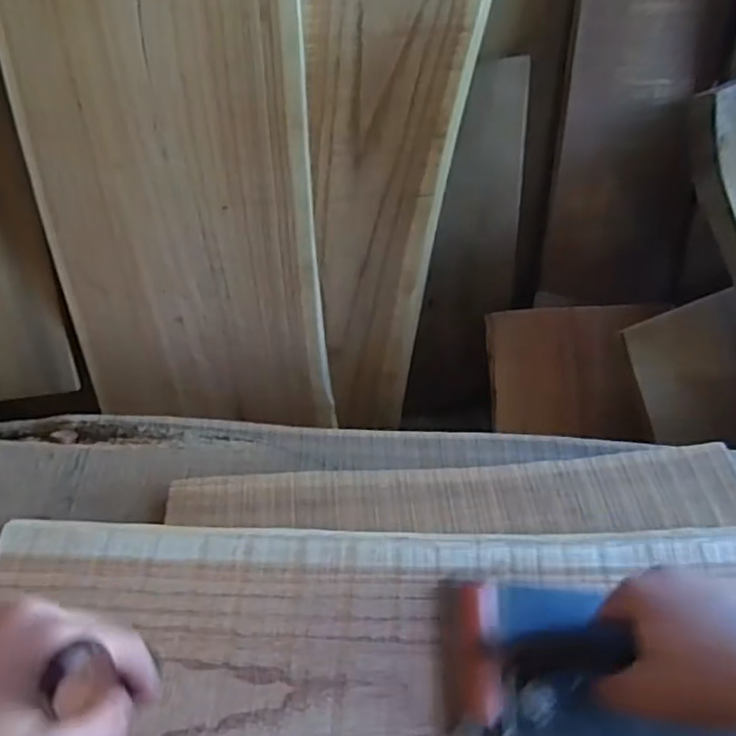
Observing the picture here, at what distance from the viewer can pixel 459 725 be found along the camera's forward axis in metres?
0.367

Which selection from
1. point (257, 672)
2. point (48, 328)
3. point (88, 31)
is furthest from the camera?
point (48, 328)

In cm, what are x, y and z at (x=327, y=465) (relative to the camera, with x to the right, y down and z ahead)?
(-3.6, 8.2, 50.4)

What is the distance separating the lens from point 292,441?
20.27 inches

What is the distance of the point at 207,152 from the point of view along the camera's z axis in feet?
1.945

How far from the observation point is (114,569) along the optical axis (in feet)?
1.307

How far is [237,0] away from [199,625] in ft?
1.737

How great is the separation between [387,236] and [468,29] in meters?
0.219

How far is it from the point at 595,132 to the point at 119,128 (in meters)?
0.519

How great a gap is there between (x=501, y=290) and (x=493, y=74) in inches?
9.90

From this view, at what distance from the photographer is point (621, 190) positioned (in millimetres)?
734

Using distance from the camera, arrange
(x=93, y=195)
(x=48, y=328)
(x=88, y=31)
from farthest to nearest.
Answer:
(x=48, y=328)
(x=93, y=195)
(x=88, y=31)

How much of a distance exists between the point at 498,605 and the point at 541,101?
57.2 centimetres

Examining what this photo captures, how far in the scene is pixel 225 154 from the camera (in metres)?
0.595

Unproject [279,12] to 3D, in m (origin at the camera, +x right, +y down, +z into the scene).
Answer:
(-0.084, -0.329, 0.547)

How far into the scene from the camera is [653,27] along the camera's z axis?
0.654m

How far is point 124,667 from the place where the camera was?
0.274 metres

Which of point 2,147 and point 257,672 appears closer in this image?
point 257,672

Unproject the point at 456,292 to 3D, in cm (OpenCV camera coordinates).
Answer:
(10.9, -9.6, 76.7)

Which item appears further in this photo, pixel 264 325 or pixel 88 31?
pixel 264 325

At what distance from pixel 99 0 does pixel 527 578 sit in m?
0.612

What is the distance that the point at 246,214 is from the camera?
0.623m

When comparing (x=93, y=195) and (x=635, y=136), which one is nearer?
(x=93, y=195)
